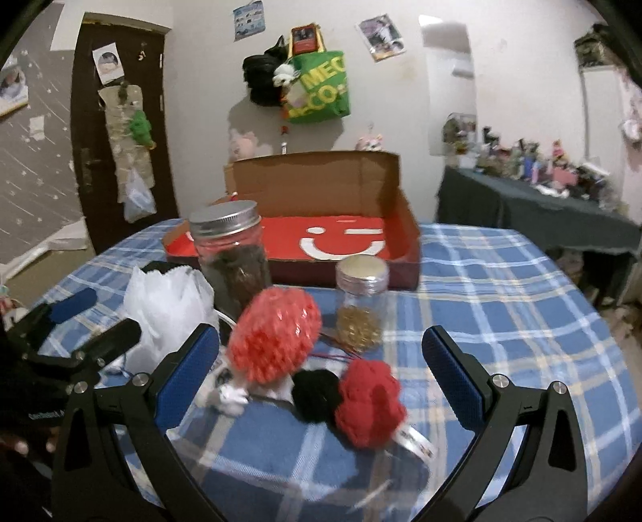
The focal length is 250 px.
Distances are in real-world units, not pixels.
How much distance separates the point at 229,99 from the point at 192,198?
766mm

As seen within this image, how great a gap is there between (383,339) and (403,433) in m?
0.103

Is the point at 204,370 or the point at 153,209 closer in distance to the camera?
the point at 204,370

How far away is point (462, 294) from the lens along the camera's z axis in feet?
0.851

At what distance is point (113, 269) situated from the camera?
367 millimetres

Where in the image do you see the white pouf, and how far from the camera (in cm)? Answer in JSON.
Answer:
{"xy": [169, 309], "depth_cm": 15.0}

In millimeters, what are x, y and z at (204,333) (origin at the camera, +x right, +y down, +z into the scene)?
(-49, 33, 94)

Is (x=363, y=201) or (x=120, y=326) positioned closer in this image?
(x=120, y=326)

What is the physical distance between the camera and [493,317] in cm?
21.5

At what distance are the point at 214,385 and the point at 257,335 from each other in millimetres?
70

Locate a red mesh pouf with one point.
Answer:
(275, 335)

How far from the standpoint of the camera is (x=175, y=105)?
1.307m

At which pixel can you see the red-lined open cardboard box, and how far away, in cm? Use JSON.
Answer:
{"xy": [345, 241], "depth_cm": 40.8}

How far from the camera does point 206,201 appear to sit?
1611 mm

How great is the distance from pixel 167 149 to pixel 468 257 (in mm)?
1919

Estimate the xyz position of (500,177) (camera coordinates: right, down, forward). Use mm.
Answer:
(892, -385, 930)

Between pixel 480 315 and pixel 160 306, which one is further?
pixel 480 315

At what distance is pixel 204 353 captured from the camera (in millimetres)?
90

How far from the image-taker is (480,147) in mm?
1030

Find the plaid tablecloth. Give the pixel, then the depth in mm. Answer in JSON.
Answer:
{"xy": [502, 301], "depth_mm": 235}

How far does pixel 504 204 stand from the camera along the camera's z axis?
0.616 m

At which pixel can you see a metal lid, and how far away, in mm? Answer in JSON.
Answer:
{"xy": [225, 219], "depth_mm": 159}
